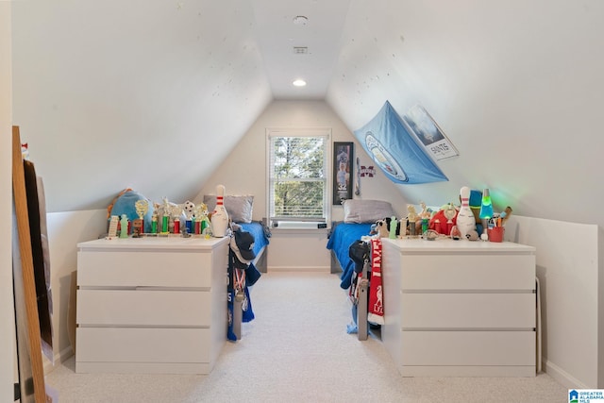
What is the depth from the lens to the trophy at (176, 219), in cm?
221.6
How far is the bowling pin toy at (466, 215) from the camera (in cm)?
210.5
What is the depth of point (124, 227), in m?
2.05
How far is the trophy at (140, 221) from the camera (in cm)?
211.5
